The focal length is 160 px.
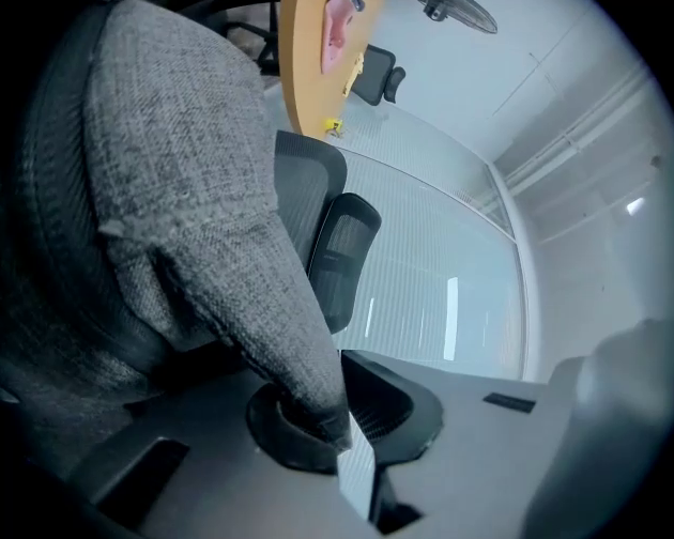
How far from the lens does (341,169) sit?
33.7 centimetres

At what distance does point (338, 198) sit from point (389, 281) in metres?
0.39

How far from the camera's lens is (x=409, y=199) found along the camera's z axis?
0.74 meters

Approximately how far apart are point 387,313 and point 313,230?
1.328 feet

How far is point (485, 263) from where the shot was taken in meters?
0.77

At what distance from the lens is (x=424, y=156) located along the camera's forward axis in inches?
35.47

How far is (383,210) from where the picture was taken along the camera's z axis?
2.248 feet

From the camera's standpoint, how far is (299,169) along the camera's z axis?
0.29 metres

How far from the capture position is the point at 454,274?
68.5cm

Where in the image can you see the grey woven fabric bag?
[188,190]

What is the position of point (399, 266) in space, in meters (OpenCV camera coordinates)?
(0.253, -0.011, 0.628)

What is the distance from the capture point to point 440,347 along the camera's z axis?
1.882 ft

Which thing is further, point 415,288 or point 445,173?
point 445,173

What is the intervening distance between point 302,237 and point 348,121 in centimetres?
103.8

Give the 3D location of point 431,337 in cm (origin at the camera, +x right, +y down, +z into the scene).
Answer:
(38.8, 28.0, 57.8)

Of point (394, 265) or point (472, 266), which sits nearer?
point (394, 265)

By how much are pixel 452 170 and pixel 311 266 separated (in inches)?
51.55

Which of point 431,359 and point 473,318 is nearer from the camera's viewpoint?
point 431,359
